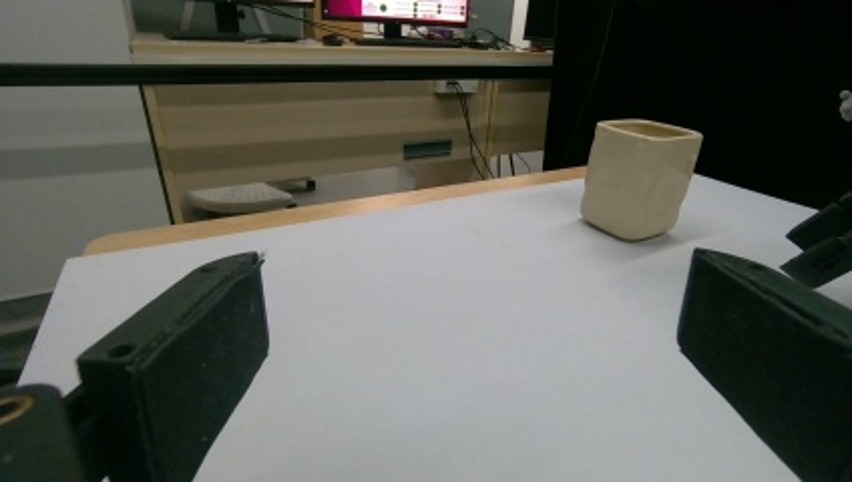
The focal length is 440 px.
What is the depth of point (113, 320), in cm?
29.5
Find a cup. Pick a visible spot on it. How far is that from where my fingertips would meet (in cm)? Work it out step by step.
Where the fingertips would meet: pixel (463, 270), depth ≈ 11.4 cm
Cup: pixel (644, 155), depth ≈ 40.5 cm
Ahead = object depth − fingertip depth = 40.5 − 11.4 = 29.1 cm
Right of the fingertips ≈ 19.3 cm
Down from the fingertips ≈ -8.7 cm
Total distance = √(ahead² + right² + down²) = √(29.1² + 19.3² + (-8.7)²) = 36.0 cm
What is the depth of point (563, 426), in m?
0.233
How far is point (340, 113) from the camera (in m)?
1.467
